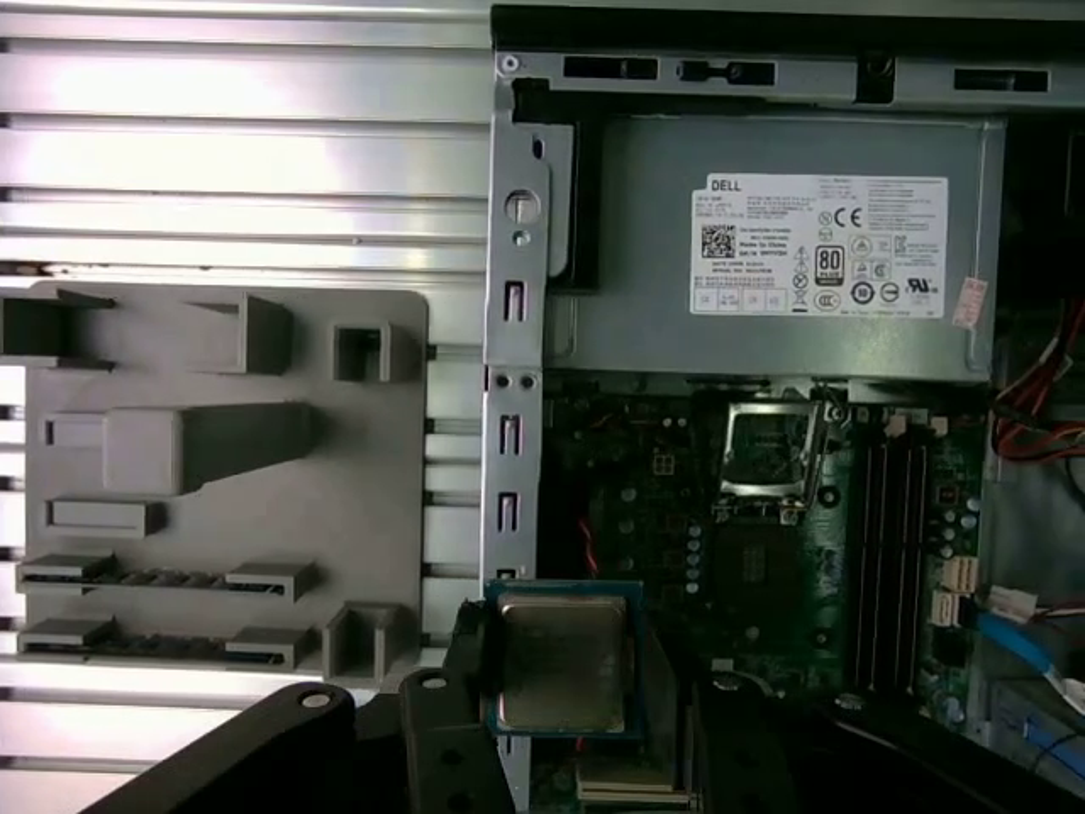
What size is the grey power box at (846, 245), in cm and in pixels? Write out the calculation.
Actual size: about 12.0 cm
Edge pixels: (601, 239), (996, 250)
Size in the image = sqrt((996 - 601)^2 + (250 - 239)^2) = 395 px
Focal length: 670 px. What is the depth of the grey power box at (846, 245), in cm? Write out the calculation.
Distance = focal length * actual size / size in the image = 670 * 12.0 / 395 = 20.4 cm
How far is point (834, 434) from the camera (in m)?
0.348
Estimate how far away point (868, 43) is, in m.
0.189
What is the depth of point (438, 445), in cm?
36.6
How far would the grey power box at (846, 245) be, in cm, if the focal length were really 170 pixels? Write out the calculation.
Distance = focal length * actual size / size in the image = 170 * 12.0 / 395 = 5.2 cm
